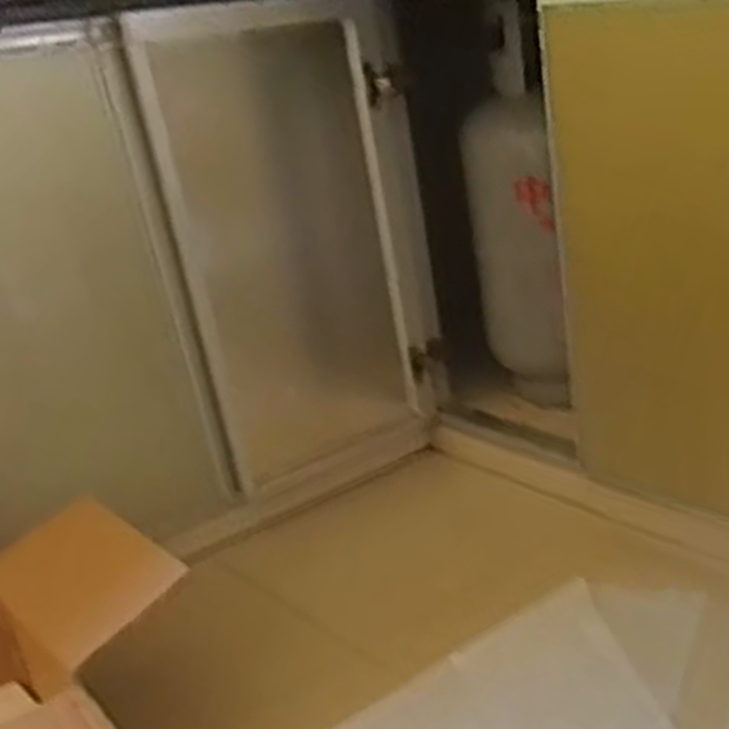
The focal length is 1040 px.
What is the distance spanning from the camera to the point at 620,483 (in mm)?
1557

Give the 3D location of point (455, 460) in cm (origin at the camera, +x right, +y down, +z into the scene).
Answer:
(16.4, 17.3, 184.7)

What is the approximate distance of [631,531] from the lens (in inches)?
57.80

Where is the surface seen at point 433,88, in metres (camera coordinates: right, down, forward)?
(0.131, -0.468, 1.897)

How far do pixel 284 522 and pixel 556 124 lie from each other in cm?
79.7

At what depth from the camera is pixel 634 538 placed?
1.453 m

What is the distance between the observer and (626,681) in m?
1.154

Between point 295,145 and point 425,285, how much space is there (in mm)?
343

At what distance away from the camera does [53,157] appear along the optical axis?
2.668 m

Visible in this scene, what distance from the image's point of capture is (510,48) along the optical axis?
5.563 ft

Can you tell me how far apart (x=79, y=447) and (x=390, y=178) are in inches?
48.35

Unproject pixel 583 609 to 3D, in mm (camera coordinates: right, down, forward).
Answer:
(287, 322, 1315)

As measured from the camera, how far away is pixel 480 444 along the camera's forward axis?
1.869 metres

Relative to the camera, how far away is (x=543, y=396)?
1.862 meters

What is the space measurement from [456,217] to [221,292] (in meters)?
0.486

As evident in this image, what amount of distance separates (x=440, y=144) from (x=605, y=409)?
0.632 metres

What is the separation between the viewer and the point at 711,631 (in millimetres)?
1185
